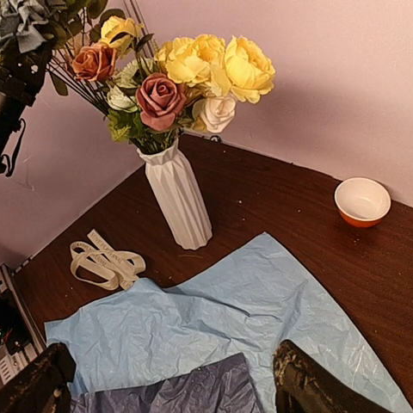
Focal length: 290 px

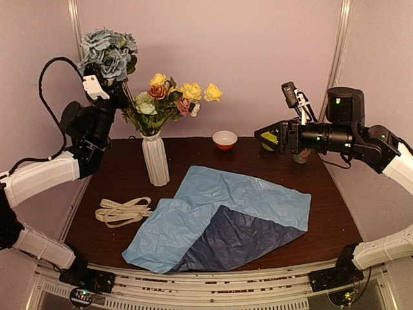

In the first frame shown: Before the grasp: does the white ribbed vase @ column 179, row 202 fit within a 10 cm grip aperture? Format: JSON {"result": true}
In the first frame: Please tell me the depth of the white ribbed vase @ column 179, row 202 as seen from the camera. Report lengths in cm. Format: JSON {"result_cm": 51}
